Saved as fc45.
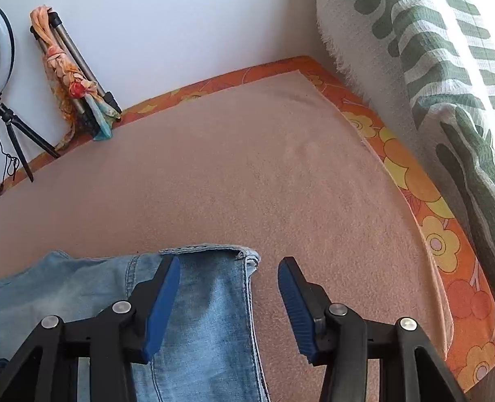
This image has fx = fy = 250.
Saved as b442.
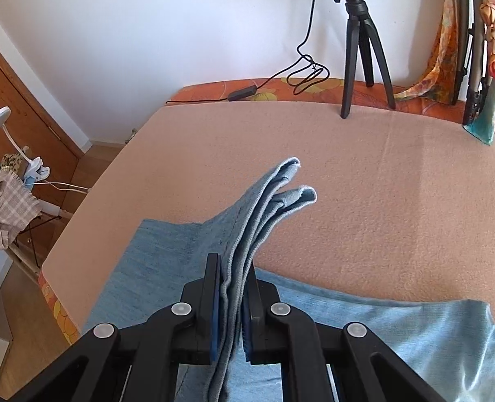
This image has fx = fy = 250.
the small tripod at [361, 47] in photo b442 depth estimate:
29.8 cm
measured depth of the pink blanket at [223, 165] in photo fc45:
32.5 cm
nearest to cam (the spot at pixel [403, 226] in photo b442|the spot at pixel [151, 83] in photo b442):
the spot at pixel [403, 226] in photo b442
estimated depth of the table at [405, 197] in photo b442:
25.4 cm
